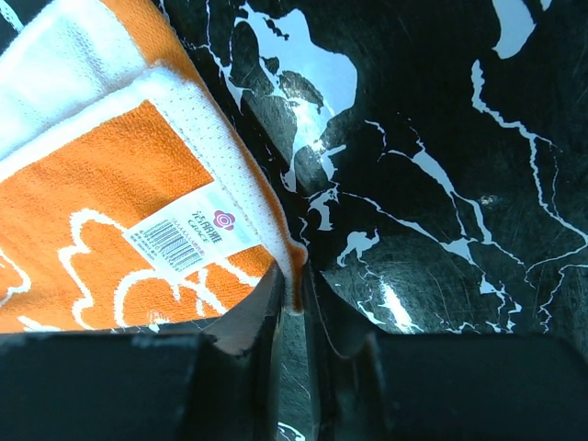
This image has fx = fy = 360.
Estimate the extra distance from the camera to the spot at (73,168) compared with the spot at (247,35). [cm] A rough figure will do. Just about 4cm.
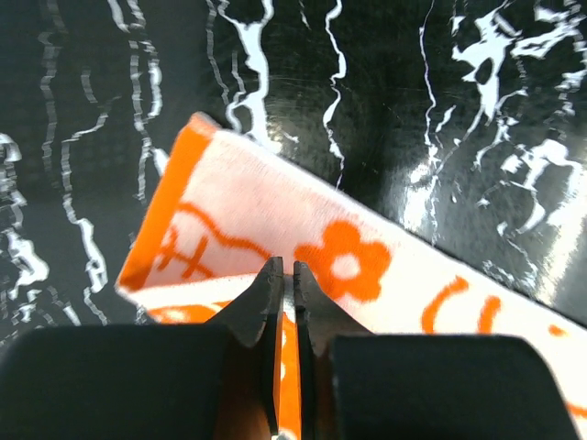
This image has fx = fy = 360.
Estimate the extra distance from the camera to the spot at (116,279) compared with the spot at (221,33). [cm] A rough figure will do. Just about 7cm.
